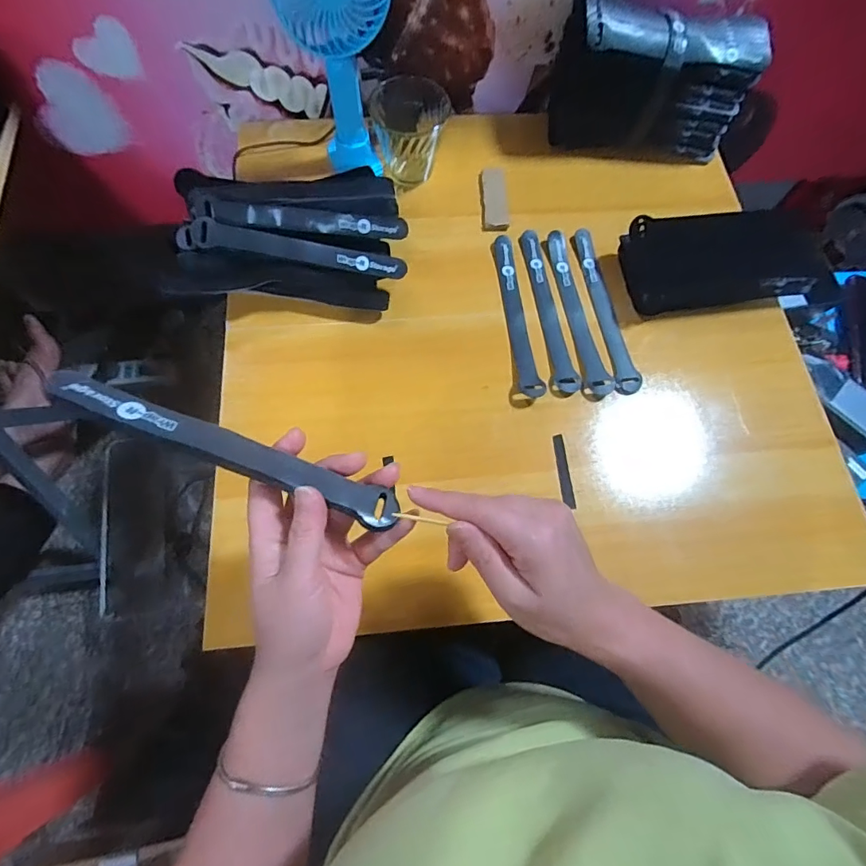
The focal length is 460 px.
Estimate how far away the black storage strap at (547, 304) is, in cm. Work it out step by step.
Edge pixels: (522, 233), (570, 395)
Physical span ≈ 17.9 cm
Apparent span = √((570 - 522)² + (395 - 233)²) = 169 px
Depth = focal length · physical span / apparent span = 460 · 17.9 / 169 = 48.7 cm
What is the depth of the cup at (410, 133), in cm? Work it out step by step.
Edge pixels: (406, 75), (406, 190)
Physical span ≈ 13.3 cm
Apparent span = 190 - 75 = 115 px
Depth = focal length · physical span / apparent span = 460 · 13.3 / 115 = 53.2 cm
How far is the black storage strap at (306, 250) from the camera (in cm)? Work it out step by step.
Edge pixels: (176, 231), (406, 265)
Physical span ≈ 22.6 cm
Apparent span = √((406 - 176)² + (265 - 231)²) = 232 px
Depth = focal length · physical span / apparent span = 460 · 22.6 / 232 = 44.8 cm
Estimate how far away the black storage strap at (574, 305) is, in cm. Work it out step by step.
Edge pixels: (548, 236), (603, 397)
Physical span ≈ 18.0 cm
Apparent span = √((603 - 548)² + (397 - 236)²) = 170 px
Depth = focal length · physical span / apparent span = 460 · 18.0 / 170 = 48.7 cm
